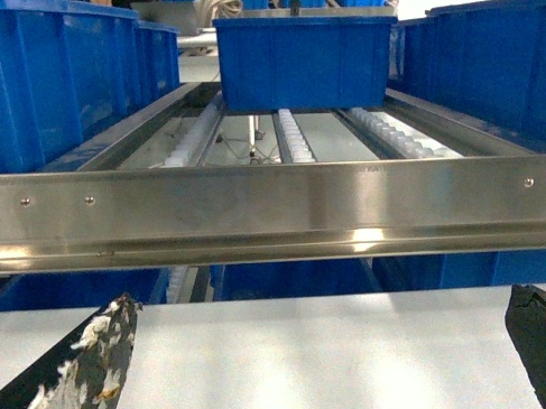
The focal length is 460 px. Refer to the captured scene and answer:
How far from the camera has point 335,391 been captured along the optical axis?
41.2 centimetres

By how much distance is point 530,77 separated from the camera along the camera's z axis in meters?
0.54

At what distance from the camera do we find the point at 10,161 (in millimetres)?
452

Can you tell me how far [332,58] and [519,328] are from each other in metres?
0.82

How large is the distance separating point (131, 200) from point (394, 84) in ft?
2.49

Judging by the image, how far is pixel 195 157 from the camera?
60.9 cm

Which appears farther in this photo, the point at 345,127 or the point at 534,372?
the point at 345,127

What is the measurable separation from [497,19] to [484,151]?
0.684 ft

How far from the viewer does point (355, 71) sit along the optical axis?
0.87 metres

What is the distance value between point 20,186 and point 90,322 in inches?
15.19

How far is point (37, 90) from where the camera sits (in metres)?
0.45

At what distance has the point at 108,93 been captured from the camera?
2.195 ft

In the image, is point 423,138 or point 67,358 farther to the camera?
point 423,138

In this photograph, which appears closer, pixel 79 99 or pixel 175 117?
pixel 79 99

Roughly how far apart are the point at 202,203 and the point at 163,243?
60 mm

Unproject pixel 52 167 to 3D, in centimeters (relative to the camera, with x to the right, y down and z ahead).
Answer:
(-22.1, -3.7, 46.1)

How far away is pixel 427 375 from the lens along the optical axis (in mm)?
421

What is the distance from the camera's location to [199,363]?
1.469 ft

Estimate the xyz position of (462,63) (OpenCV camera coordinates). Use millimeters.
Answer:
(310, -231, 733)

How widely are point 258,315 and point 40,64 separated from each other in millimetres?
342

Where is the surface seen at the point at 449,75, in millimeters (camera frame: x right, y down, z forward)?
(307, -225, 783)

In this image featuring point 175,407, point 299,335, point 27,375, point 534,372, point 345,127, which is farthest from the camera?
point 345,127

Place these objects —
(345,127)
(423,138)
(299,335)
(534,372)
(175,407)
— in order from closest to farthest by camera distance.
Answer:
(534,372), (175,407), (299,335), (423,138), (345,127)
